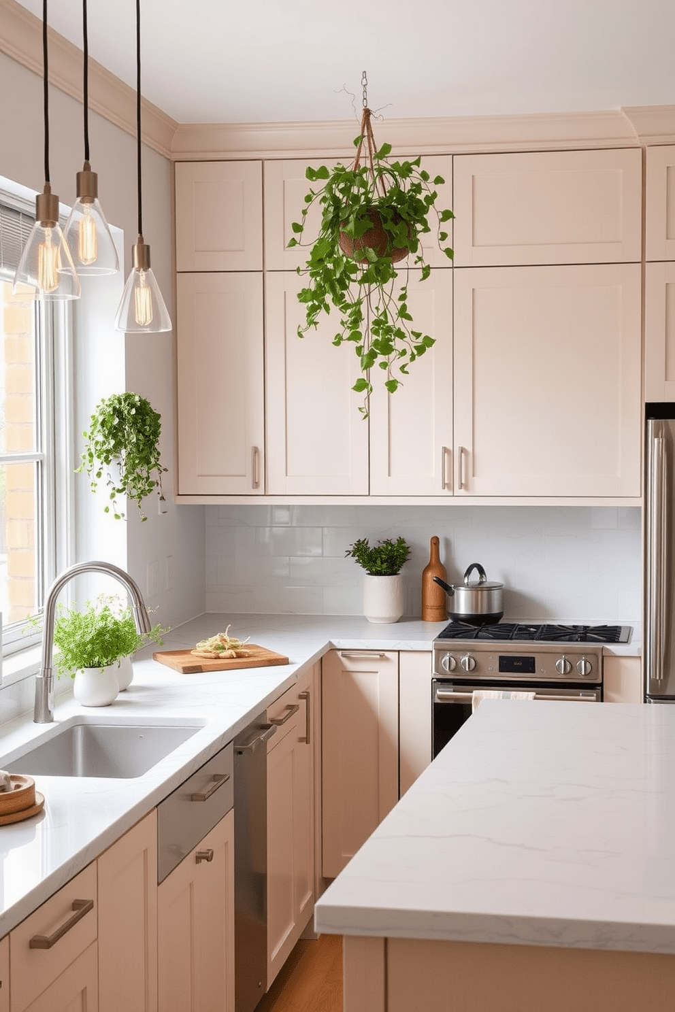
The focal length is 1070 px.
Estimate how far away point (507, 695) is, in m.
2.950
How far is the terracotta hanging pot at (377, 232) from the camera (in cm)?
252.1
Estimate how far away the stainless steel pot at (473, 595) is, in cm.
396.7
